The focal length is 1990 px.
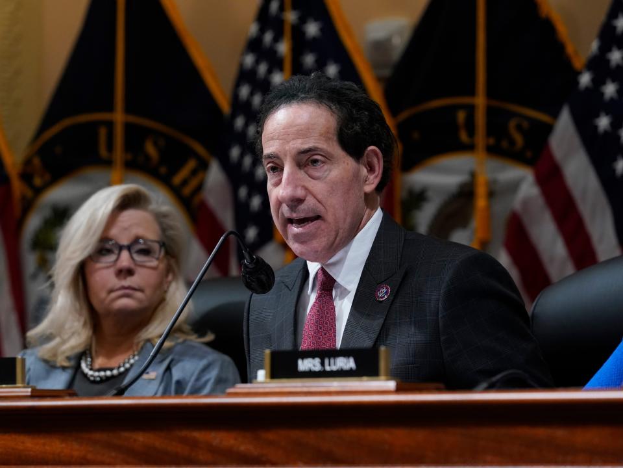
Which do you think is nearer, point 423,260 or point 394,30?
point 423,260

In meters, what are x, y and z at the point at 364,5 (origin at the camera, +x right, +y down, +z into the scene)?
(0.28, -1.20, 10.44)

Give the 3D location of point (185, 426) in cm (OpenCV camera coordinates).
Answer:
(-20, 30, 315)

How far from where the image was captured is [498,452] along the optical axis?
9.34 feet

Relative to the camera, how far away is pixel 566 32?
30.9 feet

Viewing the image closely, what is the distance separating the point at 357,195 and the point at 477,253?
1.35ft

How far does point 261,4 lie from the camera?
995 cm

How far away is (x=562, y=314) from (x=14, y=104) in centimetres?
546

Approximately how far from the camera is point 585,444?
2.79 meters

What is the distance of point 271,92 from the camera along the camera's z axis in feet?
17.3

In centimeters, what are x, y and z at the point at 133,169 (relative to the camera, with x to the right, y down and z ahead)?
(-95, -34, 1061)

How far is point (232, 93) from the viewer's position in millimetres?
10047

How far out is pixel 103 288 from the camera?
7.11 metres

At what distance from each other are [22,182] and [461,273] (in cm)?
616

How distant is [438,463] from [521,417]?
0.49ft

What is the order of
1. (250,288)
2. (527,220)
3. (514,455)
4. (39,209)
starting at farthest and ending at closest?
(39,209) > (527,220) > (250,288) > (514,455)

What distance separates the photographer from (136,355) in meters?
6.96

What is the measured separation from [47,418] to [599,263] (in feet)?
9.16

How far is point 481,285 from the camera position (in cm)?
470

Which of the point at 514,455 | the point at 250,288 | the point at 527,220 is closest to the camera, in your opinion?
the point at 514,455

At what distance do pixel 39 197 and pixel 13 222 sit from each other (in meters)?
0.22

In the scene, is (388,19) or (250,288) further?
(388,19)

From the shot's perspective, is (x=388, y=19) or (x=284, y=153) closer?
(x=284, y=153)
